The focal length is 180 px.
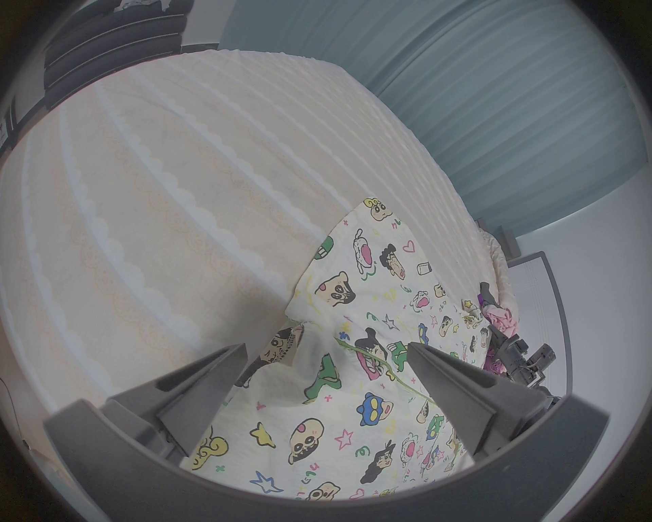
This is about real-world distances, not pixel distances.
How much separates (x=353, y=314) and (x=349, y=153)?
293 mm

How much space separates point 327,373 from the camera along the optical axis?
0.114 m

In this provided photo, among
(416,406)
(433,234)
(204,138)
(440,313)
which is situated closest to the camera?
(204,138)

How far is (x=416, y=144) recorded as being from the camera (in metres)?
0.738

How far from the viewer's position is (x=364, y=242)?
0.232m

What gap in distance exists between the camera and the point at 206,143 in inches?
6.20

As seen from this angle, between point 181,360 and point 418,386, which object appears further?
point 418,386

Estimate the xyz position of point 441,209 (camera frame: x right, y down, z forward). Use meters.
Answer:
(0.404, -0.176, 0.531)

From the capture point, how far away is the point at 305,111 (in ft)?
0.941

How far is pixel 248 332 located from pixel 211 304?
0.038 metres

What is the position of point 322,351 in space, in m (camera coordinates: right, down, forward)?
(-0.002, 0.062, 0.113)

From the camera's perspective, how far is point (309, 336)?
0.118m

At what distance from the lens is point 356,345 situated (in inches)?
6.68

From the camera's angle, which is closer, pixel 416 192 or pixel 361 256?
pixel 361 256

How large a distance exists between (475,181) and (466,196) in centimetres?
14.4

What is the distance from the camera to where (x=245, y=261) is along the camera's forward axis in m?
0.148

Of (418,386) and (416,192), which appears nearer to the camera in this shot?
(418,386)

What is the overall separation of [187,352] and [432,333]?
13.00 inches

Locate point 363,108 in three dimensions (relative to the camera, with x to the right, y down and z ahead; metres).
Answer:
(0.137, -0.544, 0.501)

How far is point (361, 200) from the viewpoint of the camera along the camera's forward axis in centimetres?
27.1

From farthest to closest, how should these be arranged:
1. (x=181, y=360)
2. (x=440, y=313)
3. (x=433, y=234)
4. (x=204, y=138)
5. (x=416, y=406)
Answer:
(x=433, y=234)
(x=440, y=313)
(x=416, y=406)
(x=204, y=138)
(x=181, y=360)

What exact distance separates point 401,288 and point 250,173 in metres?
0.250
